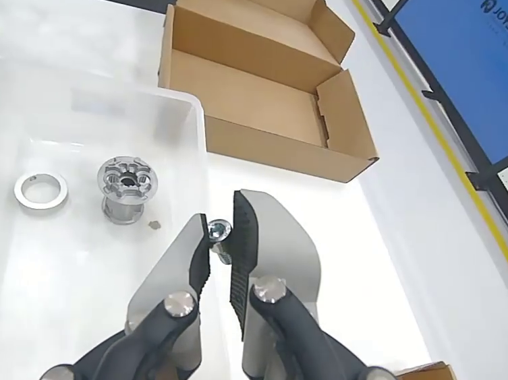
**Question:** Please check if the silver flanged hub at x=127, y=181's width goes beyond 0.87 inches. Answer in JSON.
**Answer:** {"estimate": true}

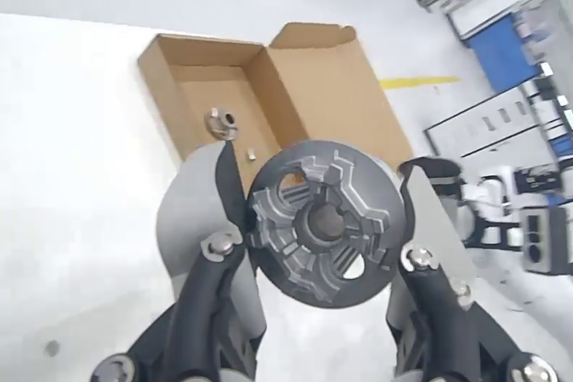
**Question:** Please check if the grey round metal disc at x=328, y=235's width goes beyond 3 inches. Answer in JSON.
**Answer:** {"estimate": false}

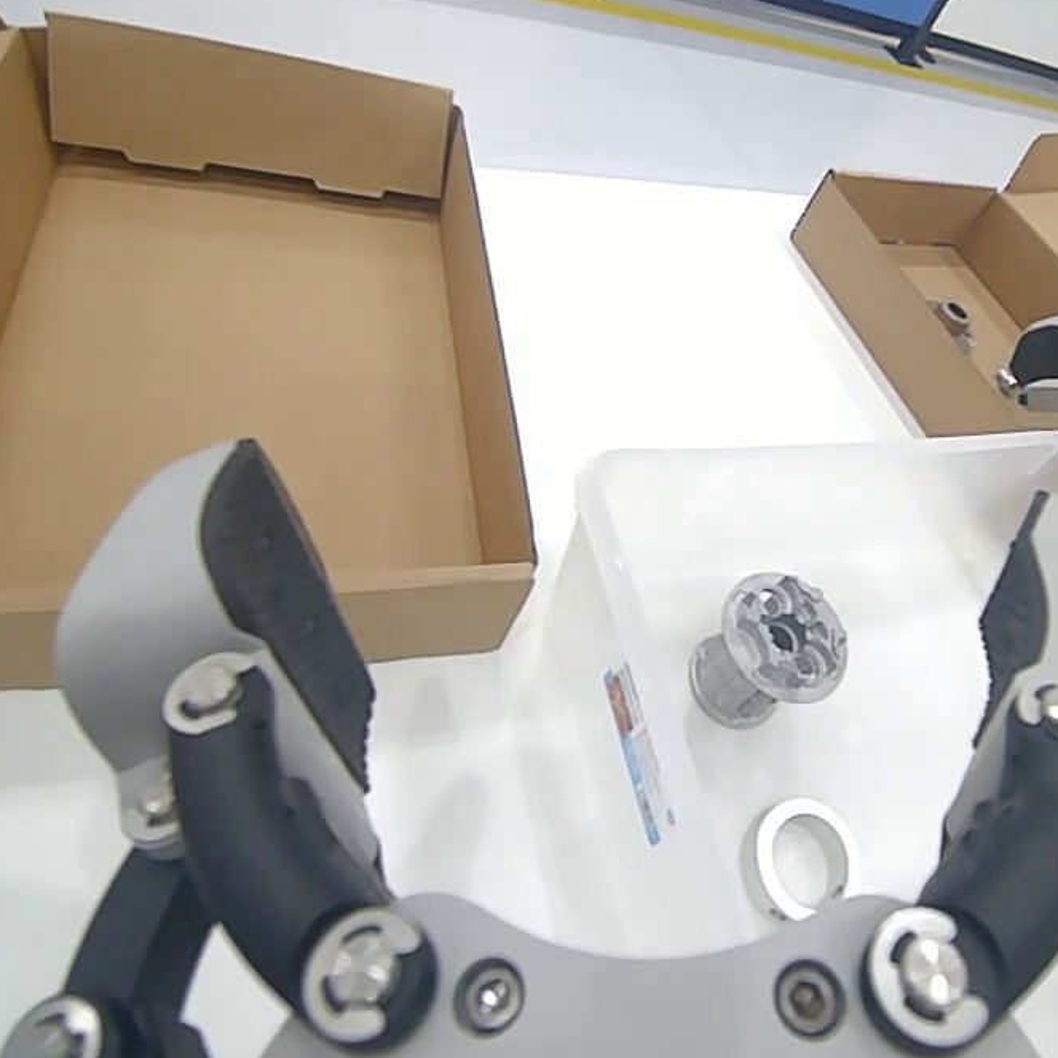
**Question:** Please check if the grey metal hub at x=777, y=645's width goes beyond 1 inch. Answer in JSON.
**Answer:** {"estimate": true}

